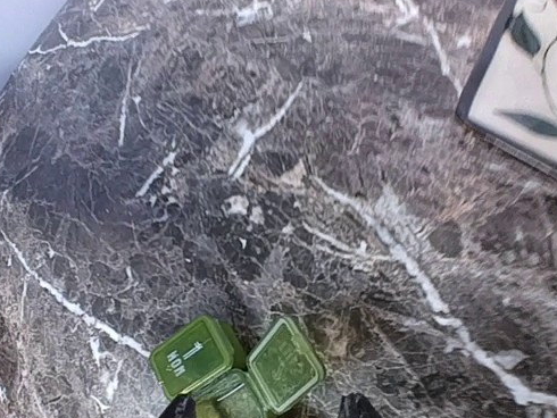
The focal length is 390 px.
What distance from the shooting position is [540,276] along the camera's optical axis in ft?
0.456

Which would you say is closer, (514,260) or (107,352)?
(514,260)

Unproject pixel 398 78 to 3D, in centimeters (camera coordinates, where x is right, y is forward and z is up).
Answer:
(6.6, 20.0, 7.2)

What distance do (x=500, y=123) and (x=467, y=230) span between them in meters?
0.050

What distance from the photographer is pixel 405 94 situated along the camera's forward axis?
195mm

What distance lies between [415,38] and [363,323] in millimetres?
162

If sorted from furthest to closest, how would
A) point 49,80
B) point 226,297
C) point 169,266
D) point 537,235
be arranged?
point 49,80
point 169,266
point 226,297
point 537,235

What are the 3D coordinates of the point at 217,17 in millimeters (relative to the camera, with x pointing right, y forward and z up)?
(-48, 285, 154)

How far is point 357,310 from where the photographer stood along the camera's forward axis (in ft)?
0.549

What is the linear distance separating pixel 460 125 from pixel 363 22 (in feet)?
0.319

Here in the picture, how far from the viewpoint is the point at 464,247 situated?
0.518 ft

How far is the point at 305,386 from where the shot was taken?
0.132m

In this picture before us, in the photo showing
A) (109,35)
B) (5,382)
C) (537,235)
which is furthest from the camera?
(109,35)

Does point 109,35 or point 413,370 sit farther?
point 109,35

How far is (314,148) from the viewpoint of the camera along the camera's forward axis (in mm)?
206

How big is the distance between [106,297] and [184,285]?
0.210 feet

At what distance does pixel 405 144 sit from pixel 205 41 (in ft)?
0.591

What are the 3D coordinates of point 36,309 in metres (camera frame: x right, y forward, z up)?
(-0.187, 0.255, -0.078)

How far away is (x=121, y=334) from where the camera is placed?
214 millimetres

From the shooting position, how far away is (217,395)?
171 millimetres

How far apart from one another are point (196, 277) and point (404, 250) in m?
0.110

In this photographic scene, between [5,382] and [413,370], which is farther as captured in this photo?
[5,382]

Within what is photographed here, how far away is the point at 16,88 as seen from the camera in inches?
16.89
